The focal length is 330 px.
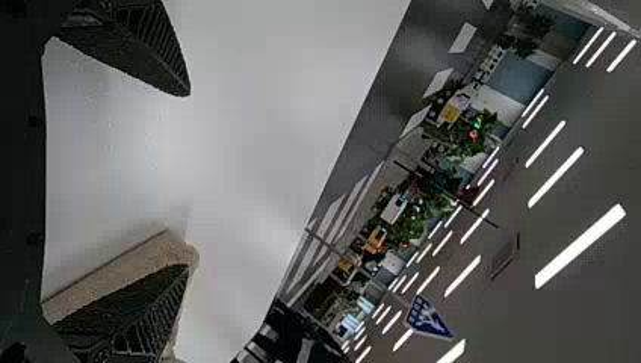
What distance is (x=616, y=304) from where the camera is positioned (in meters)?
2.631

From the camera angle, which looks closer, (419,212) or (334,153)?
(334,153)

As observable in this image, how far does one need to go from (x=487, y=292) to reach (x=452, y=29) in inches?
152.95

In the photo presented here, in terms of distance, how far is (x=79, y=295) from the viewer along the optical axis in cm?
23.7

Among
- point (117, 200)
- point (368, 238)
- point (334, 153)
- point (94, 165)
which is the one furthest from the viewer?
point (368, 238)

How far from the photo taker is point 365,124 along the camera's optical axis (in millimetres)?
3883

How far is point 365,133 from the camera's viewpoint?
4089 mm

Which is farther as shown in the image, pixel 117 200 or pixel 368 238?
pixel 368 238

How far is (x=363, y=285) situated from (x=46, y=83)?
315.09 inches

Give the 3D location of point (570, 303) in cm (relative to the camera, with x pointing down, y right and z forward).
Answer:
(117.1, 237.6, 307.9)

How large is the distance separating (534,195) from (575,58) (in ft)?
15.290

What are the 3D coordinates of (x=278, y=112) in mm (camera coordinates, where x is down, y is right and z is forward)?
(-70, -44, 341)

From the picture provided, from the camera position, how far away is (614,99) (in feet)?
16.463

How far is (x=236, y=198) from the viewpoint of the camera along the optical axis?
0.375 m

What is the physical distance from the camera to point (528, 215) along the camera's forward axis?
16.700ft

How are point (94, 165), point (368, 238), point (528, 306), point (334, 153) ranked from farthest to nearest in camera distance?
point (368, 238) → point (528, 306) → point (334, 153) → point (94, 165)

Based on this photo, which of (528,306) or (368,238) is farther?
(368,238)

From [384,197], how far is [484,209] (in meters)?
2.177

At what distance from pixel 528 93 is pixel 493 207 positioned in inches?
129.34

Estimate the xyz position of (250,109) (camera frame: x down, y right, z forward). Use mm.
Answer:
(-64, -64, 295)

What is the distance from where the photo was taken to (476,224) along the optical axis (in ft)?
22.971

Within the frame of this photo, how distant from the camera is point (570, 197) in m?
4.279

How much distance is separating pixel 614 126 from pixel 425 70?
268.1 centimetres
